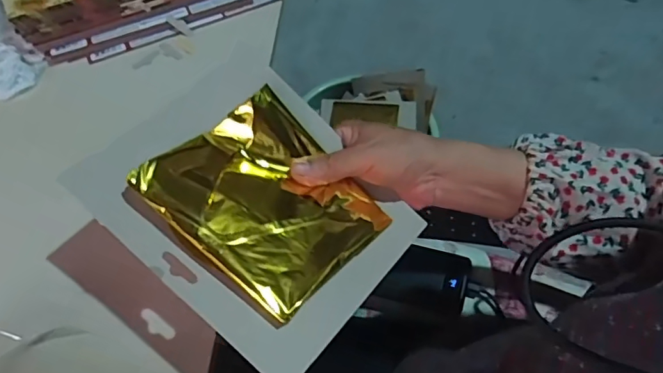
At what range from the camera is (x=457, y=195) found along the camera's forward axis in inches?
15.16

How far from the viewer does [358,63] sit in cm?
174.3

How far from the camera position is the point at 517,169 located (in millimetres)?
390

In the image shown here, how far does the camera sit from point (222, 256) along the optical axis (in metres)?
0.30

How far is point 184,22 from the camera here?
1.558ft

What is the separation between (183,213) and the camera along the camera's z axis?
308mm

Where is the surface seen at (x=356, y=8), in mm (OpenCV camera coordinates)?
(80, -580, 1633)

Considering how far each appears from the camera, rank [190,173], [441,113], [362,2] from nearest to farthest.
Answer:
[190,173] → [441,113] → [362,2]

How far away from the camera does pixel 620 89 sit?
5.284ft

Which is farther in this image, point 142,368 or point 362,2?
point 362,2

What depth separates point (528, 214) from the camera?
38.6 cm

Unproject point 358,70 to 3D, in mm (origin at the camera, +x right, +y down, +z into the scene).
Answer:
(96, -408, 1764)

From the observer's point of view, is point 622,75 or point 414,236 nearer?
point 414,236

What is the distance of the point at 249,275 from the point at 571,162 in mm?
263

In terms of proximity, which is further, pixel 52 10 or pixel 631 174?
pixel 52 10

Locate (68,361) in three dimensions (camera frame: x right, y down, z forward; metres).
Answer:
(-0.173, 0.115, 0.330)

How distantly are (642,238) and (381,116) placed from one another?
0.71 m

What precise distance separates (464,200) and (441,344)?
21.1 centimetres

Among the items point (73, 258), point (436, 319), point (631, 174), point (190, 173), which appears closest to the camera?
point (190, 173)

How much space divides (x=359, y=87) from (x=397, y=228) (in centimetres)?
78.2

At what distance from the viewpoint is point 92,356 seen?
335 mm

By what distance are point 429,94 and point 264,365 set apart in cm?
86.0

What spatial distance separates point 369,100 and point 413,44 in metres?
0.81
